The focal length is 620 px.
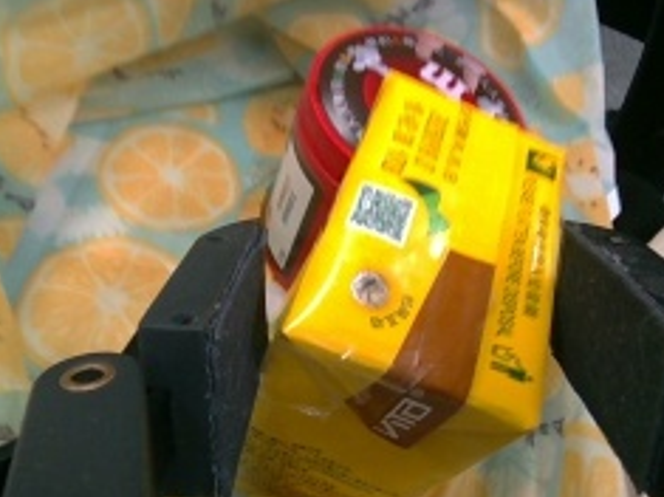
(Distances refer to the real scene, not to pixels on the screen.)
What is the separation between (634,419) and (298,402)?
4.4 cm

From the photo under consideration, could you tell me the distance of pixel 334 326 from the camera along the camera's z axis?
0.291 feet

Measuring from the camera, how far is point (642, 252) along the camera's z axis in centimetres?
8.9

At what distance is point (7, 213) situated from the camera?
18.2 cm

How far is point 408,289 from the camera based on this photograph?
0.313 feet

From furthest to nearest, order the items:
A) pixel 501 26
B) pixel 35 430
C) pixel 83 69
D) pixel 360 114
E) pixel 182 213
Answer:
pixel 501 26 > pixel 182 213 > pixel 83 69 > pixel 360 114 > pixel 35 430

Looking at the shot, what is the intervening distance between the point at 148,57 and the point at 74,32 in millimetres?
54

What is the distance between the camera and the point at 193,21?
0.217 meters

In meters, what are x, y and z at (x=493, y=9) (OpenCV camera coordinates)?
(0.064, -0.095, 0.243)

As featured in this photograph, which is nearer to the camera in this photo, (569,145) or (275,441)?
(275,441)

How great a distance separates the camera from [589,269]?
3.52 inches

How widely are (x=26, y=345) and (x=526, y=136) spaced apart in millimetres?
149

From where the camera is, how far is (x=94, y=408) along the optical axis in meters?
0.065

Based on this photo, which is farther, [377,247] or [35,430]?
[377,247]

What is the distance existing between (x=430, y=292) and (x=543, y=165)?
1.70 inches

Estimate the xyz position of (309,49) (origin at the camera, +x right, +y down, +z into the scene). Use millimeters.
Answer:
(-9, -78, 242)

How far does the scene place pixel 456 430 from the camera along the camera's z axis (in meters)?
0.094

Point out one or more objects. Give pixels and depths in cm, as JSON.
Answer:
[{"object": "yellow drink carton", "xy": [411, 292], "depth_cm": 9.5}]
